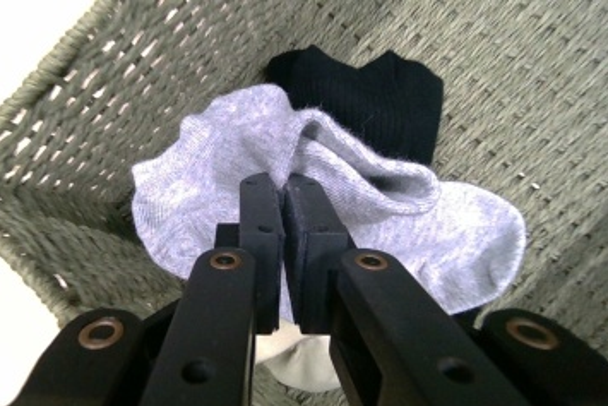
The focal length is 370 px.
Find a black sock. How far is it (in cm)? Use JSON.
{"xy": [369, 93], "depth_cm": 19.4}
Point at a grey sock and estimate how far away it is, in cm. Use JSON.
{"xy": [197, 180], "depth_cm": 15.2}
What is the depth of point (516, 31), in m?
0.21
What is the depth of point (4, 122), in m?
0.13
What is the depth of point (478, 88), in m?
0.22
